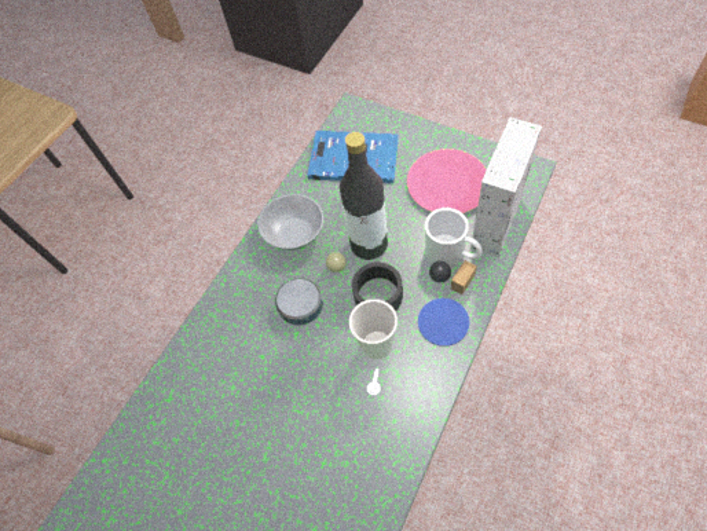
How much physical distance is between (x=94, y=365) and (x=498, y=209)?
1.602 metres

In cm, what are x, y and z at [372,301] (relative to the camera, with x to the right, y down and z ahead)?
(3.3, 6.1, 94.9)

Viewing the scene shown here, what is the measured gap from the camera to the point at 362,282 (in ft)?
3.520

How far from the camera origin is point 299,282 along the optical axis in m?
1.060

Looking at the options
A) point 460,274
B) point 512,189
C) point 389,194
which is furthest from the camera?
point 389,194

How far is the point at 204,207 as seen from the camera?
7.547 feet

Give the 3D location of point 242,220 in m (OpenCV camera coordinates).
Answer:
(-0.428, -0.176, 2.249)

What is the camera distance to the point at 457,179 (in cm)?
118.6

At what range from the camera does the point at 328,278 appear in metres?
1.099

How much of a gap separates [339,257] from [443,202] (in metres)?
0.258

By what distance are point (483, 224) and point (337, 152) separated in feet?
1.284

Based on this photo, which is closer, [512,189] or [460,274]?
[512,189]

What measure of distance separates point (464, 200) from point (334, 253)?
298mm

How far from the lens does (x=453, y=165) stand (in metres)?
1.205

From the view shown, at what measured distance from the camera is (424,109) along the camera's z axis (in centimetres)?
246.3

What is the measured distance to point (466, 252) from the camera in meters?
1.070

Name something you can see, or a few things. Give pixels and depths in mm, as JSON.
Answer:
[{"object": "coaster", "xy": [443, 322], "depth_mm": 1024}, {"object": "can", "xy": [299, 301], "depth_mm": 1040}, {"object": "cup", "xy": [374, 328], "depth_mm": 1018}]
